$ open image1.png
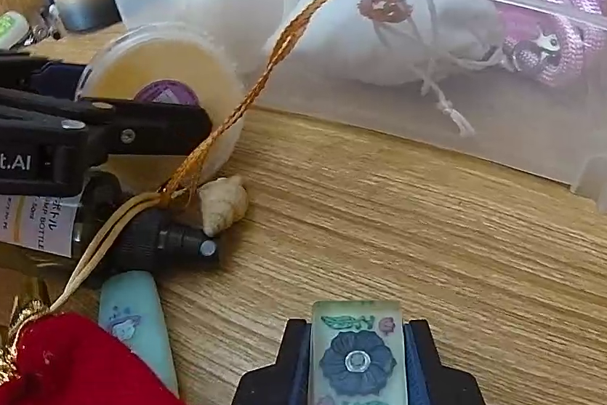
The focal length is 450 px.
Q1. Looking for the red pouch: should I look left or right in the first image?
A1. left

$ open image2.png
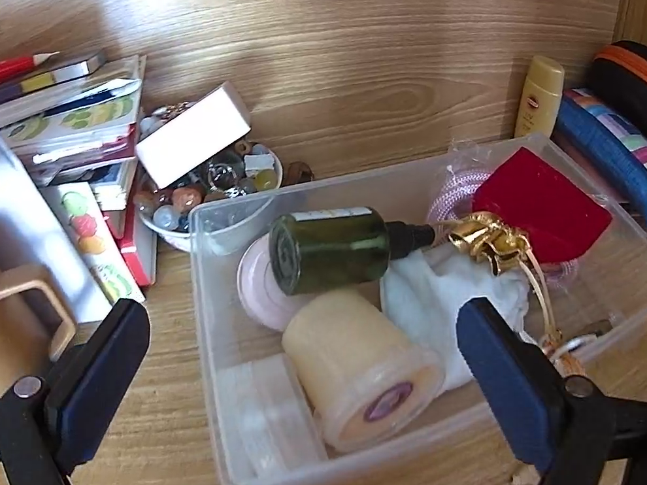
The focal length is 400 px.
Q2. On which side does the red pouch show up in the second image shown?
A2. right

